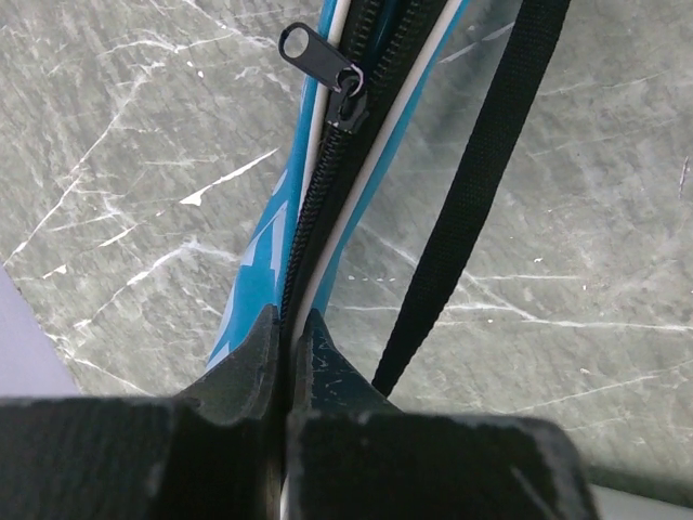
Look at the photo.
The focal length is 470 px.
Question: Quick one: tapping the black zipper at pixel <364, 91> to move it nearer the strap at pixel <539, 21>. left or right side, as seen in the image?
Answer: left

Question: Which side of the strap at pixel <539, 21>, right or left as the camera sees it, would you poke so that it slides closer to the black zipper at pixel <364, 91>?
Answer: right

